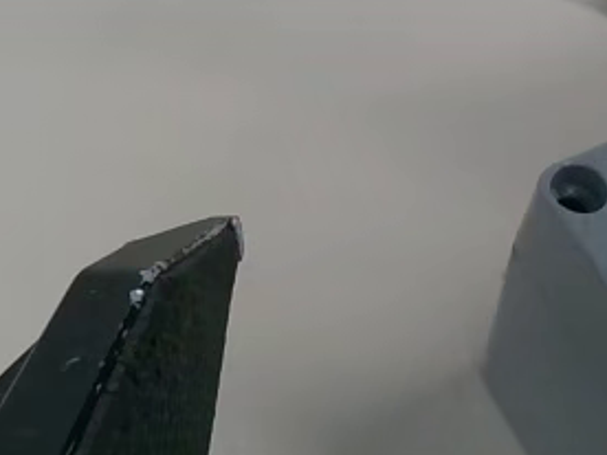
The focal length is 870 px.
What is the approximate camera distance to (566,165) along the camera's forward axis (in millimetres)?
103

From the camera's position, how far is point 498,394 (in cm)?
14.2

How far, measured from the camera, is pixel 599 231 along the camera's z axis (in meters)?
0.10

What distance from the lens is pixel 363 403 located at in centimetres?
14.3

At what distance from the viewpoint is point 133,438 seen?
7.2 cm

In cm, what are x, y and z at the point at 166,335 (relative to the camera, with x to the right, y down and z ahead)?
(-1.2, 0.9, 7.9)

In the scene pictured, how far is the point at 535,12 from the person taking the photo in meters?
0.20

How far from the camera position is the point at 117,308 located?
7.5cm

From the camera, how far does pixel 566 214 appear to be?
100mm

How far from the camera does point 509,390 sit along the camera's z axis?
137mm
